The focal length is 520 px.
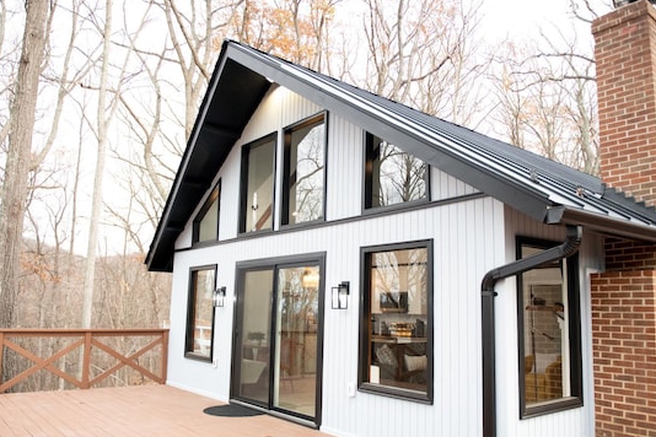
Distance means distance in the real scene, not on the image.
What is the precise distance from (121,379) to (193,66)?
399 inches

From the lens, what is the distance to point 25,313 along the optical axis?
17902mm

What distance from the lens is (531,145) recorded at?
16.4 meters

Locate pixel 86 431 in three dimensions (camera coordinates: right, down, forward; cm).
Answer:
(-253, 224, 555)

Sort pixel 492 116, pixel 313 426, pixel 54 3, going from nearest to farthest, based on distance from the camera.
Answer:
1. pixel 313 426
2. pixel 54 3
3. pixel 492 116

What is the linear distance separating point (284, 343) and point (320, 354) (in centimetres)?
75

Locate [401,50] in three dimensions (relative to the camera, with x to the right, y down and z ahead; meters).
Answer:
(2.02, -4.61, 14.40)

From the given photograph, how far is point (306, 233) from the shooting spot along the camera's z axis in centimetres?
640

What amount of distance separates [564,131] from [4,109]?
16.0 meters

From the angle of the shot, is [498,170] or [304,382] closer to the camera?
[498,170]

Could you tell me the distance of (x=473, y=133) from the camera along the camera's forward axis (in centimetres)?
740

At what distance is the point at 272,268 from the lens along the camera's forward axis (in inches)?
271

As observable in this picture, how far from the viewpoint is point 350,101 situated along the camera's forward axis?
5.33m

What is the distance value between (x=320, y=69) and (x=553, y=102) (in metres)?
7.25

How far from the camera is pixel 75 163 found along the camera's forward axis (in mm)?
17411

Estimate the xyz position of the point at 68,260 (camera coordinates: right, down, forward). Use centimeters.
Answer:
(-883, 145, 1813)

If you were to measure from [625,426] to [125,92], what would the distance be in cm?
1453

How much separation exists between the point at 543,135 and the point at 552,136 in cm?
27

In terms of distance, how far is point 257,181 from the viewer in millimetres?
7640

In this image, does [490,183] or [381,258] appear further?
[381,258]

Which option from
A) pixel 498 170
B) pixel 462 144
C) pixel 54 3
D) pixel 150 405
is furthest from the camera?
pixel 54 3

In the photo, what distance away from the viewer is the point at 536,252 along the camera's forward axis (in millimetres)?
4569

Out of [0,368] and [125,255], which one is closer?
[0,368]
